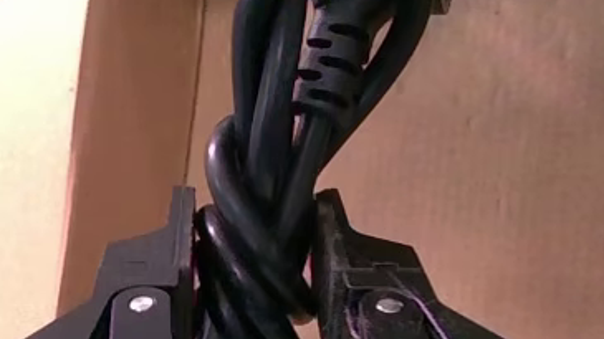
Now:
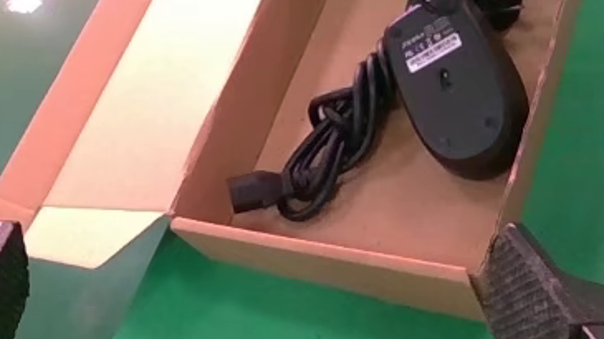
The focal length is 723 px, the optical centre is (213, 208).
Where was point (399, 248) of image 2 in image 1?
out of view
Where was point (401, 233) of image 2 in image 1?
out of view
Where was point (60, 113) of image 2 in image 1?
out of view
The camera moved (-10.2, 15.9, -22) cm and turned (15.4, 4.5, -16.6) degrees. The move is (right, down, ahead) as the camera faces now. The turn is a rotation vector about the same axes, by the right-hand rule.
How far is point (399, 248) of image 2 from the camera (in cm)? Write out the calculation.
Same point in image 1: out of view, so can't triangulate
Estimated depth ≈ 41.5 cm
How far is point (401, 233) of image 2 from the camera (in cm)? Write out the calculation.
Same point in image 1: out of view, so can't triangulate
Estimated depth ≈ 41.8 cm
